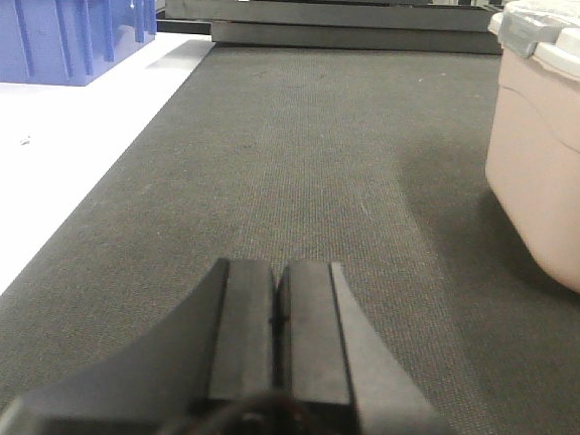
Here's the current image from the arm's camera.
Question: Work out whether the blue plastic bin located at <50, 18> or the spot at pixel <523, 232> is the more distant one.
Answer: The blue plastic bin located at <50, 18>.

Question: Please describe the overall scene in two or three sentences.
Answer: A dark grey, textured surface fills most of the view, with a bright white area along its left side. Part of a blue plastic object is visible at the upper left, and a pale beige object with a whitish rim stands at the right edge. Dark gripper fingers extend into the view from the bottom.

Question: how far away is the point located at <549, 160> from the camera in this shot
Roughly is fine.
Answer: ~32 cm.

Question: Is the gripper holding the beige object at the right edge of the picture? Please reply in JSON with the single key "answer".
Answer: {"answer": "no"}

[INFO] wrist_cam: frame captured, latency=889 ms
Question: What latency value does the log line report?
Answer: 889 ms

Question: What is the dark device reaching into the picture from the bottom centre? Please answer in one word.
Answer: Gripper

